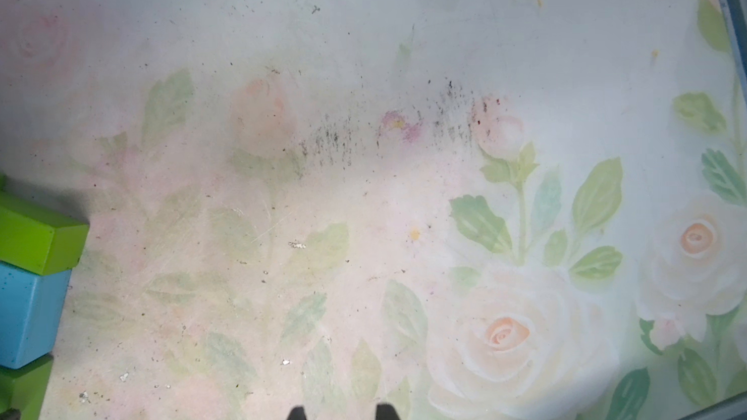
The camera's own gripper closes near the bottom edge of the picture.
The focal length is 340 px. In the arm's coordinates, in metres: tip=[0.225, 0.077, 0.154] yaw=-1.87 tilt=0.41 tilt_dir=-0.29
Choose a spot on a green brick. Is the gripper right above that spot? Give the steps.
Green brick: pixel (2, 225)
Spot straight below the gripper: (334, 285)
Gap right in the image ~ -0.201 m
Gap up in the image ~ 0.042 m
Image right, in the arm's axes = (cos(yaw), sin(yaw)) = (cos(-1.87), sin(-1.87)) = (-0.295, -0.956)
Image up, in the arm's axes = (-sin(yaw), cos(yaw)) = (0.956, -0.295)
Move = gap right * image right + gap up * image up = -0.201 * (-0.295, -0.956) + 0.042 * (0.956, -0.295) = (0.099, 0.180) m
Target = tip + move = (0.225, 0.077) + (0.099, 0.180) = (0.324, 0.257) m
Length of the move = sqrt(0.099**2 + 0.180**2) = 0.205 m
Lined up (within 0.02 m)? 0.205 >= 0.02, so no
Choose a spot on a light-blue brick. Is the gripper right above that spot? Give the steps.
Light-blue brick: pixel (25, 297)
Spot straight below the gripper: (334, 285)
Gap right in the image ~ -0.191 m
Gap up in the image ~ 0.001 m
Image right, in the arm's axes = (cos(yaw), sin(yaw)) = (cos(-1.87), sin(-1.87)) = (-0.295, -0.956)
Image up, in the arm's axes = (-sin(yaw), cos(yaw)) = (0.956, -0.295)
Move = gap right * image right + gap up * image up = -0.191 * (-0.295, -0.956) + 0.001 * (0.956, -0.295) = (0.057, 0.182) m
Target = tip + move = (0.225, 0.077) + (0.057, 0.182) = (0.282, 0.259) m
Length of the move = sqrt(0.057**2 + 0.182**2) = 0.191 m
Lined up (within 0.02 m)? 0.191 >= 0.02, so no
